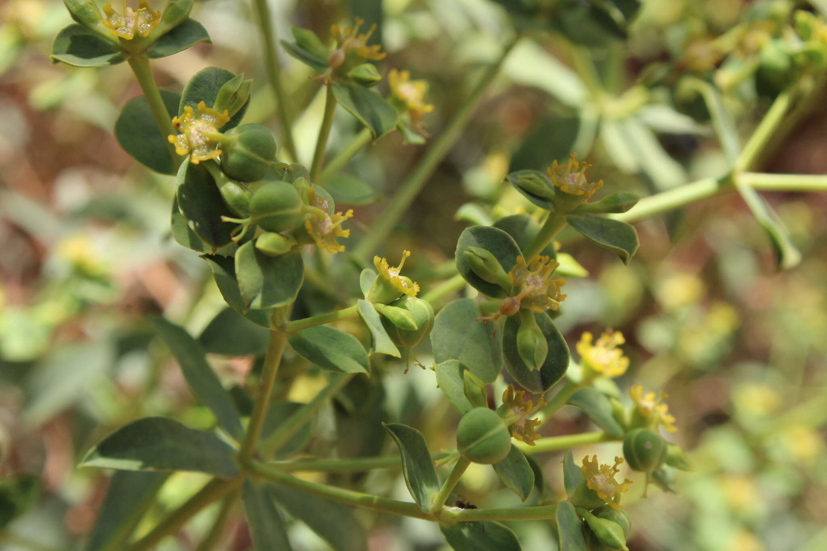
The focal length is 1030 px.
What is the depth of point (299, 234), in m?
0.087
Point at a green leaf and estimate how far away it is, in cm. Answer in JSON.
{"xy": [162, 449], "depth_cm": 10.0}
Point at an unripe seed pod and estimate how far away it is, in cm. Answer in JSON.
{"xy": [483, 436], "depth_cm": 8.8}
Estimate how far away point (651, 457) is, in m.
0.101
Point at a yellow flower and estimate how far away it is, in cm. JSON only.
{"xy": [326, 225], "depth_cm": 8.7}
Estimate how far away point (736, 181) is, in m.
0.128
